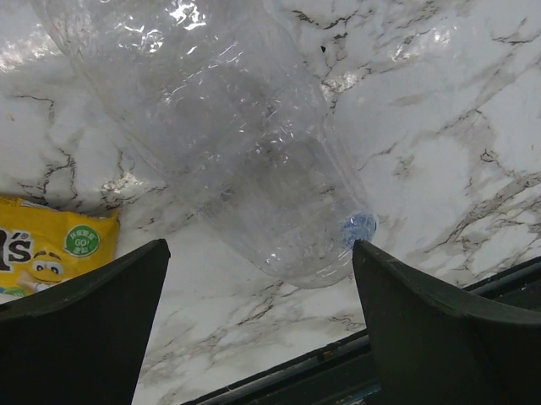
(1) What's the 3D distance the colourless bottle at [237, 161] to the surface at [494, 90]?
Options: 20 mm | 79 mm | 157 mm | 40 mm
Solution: 157 mm
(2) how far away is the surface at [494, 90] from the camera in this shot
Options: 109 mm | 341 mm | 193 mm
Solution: 193 mm
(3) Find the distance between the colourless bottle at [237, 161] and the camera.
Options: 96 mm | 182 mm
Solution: 182 mm
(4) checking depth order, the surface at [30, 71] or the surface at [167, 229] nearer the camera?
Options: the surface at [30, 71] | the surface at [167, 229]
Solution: the surface at [30, 71]
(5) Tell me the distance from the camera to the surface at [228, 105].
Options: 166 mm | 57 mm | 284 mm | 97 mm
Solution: 166 mm
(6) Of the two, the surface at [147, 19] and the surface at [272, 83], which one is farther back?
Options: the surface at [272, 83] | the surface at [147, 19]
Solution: the surface at [272, 83]
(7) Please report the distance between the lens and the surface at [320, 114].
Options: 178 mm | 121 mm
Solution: 178 mm
